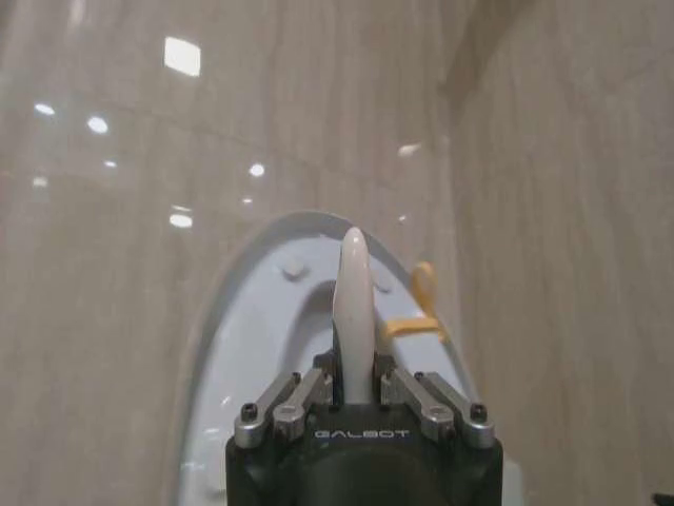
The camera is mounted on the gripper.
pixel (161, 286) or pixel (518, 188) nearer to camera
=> Pixel (161, 286).
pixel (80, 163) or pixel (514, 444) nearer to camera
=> Pixel (80, 163).
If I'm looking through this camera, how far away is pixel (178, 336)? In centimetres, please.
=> 66.8 cm.
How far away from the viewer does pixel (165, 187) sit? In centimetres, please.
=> 73.3 cm.
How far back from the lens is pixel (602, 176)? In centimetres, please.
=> 67.1 cm.
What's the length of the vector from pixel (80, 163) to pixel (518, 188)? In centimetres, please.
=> 98.8 cm.
